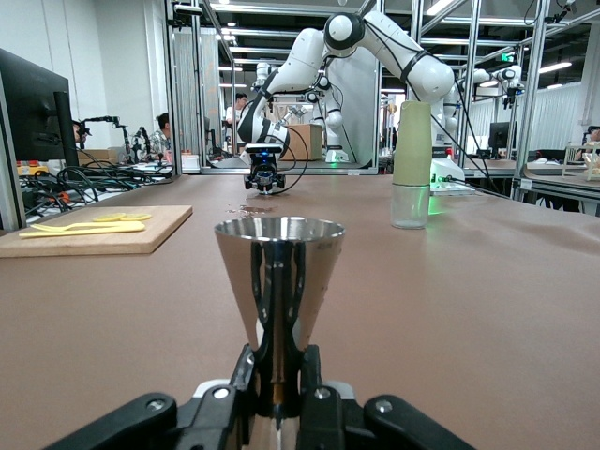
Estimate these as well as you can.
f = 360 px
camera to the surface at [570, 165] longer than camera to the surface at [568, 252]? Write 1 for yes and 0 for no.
1
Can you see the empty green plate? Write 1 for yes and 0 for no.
0
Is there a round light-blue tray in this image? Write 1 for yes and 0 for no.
0
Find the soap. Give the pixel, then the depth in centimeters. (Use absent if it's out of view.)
absent
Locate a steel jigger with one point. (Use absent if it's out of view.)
[273, 272]
